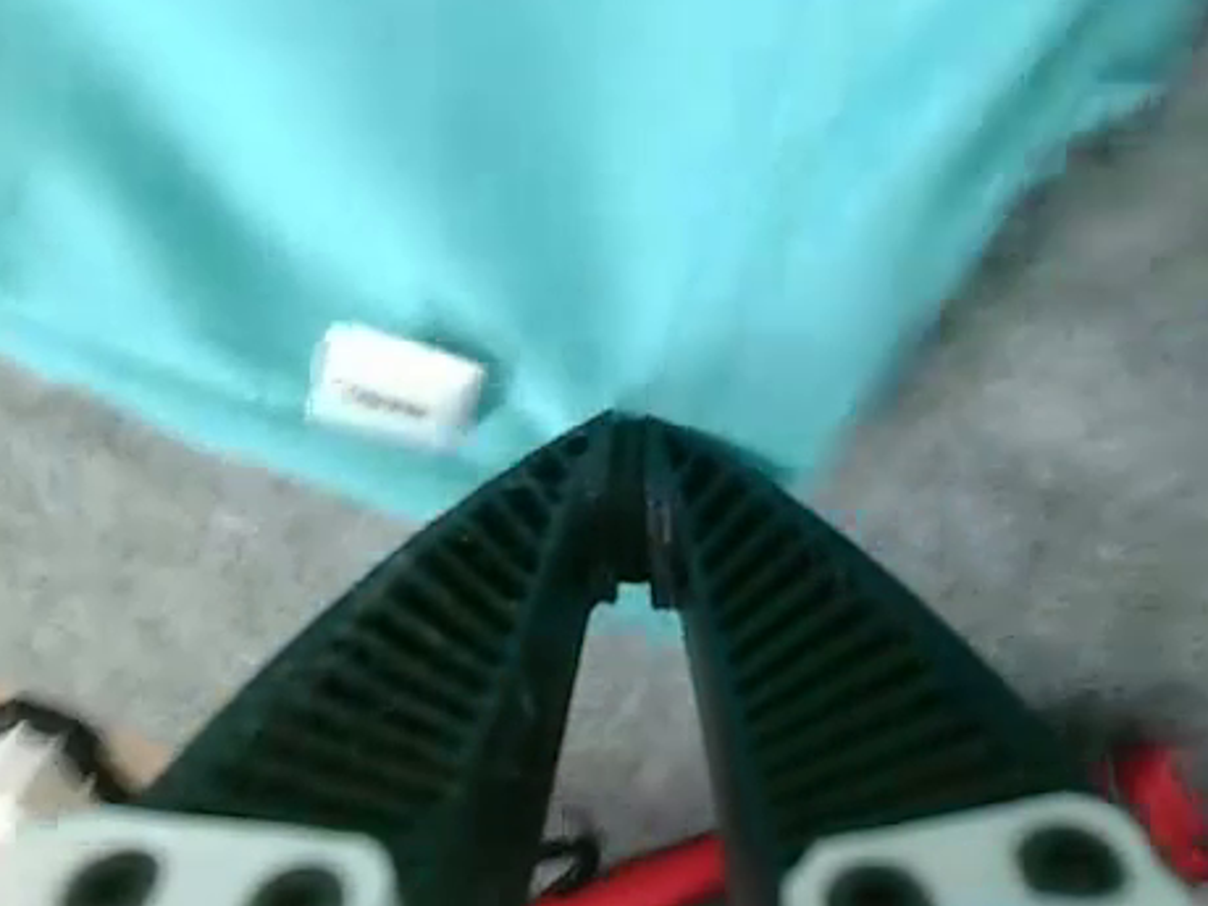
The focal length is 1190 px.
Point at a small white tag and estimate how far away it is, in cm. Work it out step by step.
Pixel: (392, 382)
Edges: (310, 364), (488, 409)
Size in the image = sqrt((488 - 310)^2 + (409 - 364)^2) = 184 px
Physical size ≈ 2.6 cm
Depth = focal length * physical size / size in the image = 1190 * 2.6 / 184 = 16.8 cm
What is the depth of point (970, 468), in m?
0.15
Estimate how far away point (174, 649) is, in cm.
22.3
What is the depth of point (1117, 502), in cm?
14.9
